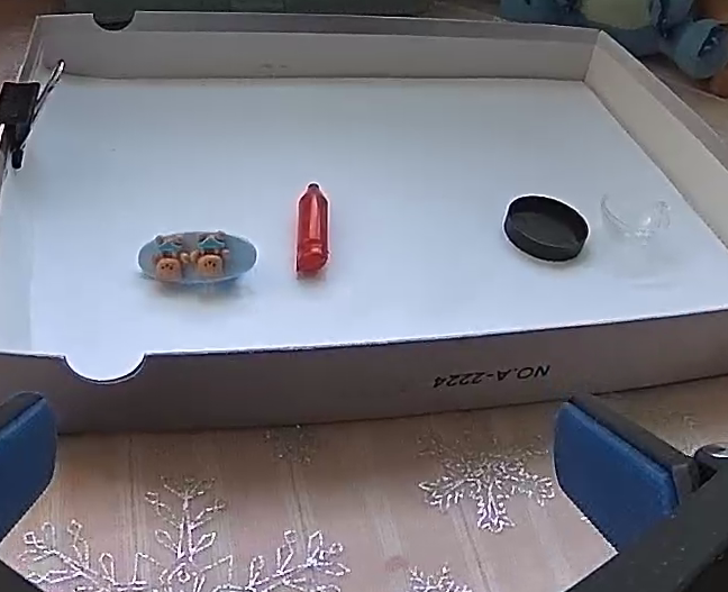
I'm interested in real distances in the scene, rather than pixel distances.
The segment joining the spot at pixel (270, 367) and the spot at pixel (524, 219) has a length of 5.8 inches.
The segment joining the spot at pixel (397, 524) and the spot at pixel (199, 171) has a length of 6.9 inches.
Measured in 3D, the distance from the spot at pixel (344, 538) to the spot at pixel (698, 36) is 15.4 inches.
Of the spot at pixel (199, 171) and the spot at pixel (270, 367), nearest the camera position is the spot at pixel (270, 367).
Measured from the camera, the spot at pixel (524, 219) is 13.0 inches away.
Of the spot at pixel (397, 524) and the spot at pixel (518, 183), the camera is farther from the spot at pixel (518, 183).
The distance between the lens and the spot at pixel (344, 538) is 8.7 inches.
